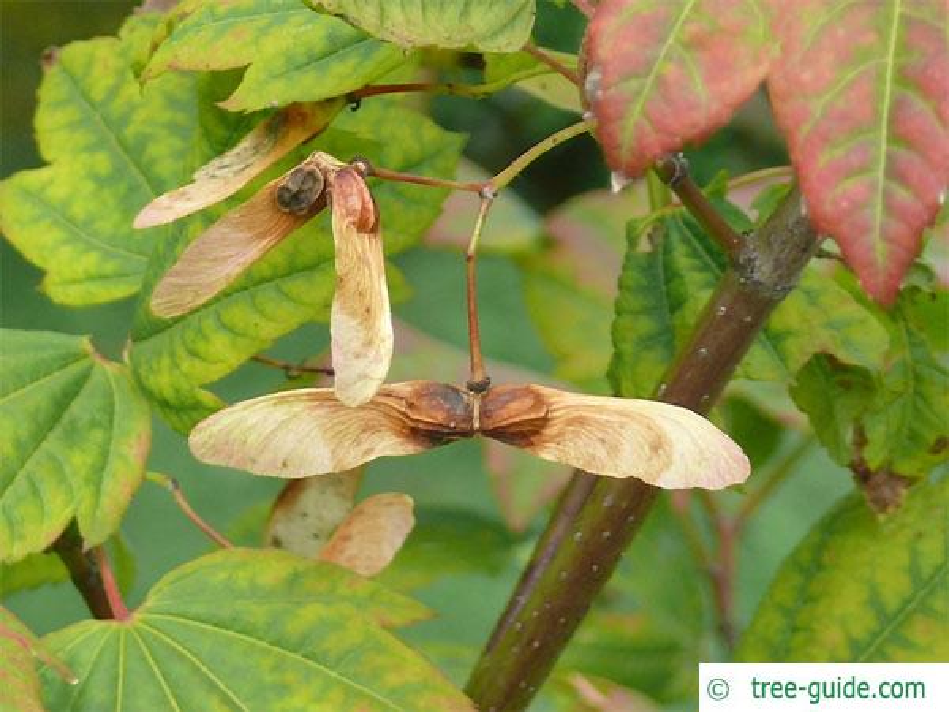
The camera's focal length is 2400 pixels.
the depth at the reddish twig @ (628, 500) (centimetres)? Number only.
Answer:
30.4
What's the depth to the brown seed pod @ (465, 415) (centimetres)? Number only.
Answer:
27.5
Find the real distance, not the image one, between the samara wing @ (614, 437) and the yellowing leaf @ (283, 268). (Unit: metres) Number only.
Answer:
0.064
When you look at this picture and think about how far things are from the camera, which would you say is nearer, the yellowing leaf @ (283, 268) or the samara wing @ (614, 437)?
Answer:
samara wing
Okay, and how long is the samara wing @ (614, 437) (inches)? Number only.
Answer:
1.2
